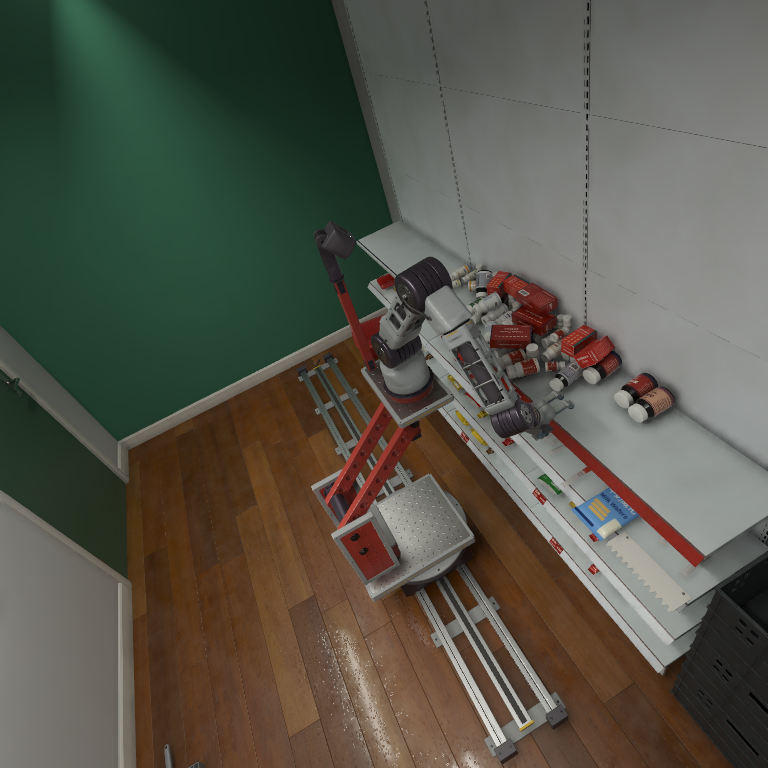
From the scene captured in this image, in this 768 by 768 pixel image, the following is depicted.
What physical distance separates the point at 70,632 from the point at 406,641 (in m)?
1.439

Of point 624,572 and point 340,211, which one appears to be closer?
point 624,572

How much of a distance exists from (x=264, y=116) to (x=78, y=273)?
1.393 metres

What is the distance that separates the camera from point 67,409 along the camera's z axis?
302.7cm

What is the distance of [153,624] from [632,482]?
7.827 feet

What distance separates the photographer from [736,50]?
2.798 ft

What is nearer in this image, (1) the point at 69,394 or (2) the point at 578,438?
(2) the point at 578,438

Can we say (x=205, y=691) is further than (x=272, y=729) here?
Yes

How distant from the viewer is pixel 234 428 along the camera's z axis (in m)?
3.397

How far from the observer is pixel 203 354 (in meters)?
3.389

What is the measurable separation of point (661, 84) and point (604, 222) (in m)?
0.385

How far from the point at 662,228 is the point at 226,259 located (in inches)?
101.61

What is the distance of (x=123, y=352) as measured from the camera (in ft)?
10.345

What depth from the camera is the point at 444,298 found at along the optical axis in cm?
110.2

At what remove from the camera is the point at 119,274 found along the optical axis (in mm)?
2889

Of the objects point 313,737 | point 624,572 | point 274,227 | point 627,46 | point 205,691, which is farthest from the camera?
point 274,227

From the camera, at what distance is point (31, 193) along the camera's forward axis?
8.231 ft

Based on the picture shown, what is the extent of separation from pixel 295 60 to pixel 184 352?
1905mm

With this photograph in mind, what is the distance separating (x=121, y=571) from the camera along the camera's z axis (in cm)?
269.3

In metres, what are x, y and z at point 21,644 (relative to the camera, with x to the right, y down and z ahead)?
(-1.348, 0.969, 1.808)

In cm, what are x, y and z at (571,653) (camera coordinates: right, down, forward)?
(73.2, 105.2, 189.8)

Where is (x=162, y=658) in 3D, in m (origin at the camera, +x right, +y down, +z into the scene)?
(-1.065, 1.319, 2.337)

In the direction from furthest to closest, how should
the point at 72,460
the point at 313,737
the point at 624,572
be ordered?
the point at 72,460, the point at 313,737, the point at 624,572
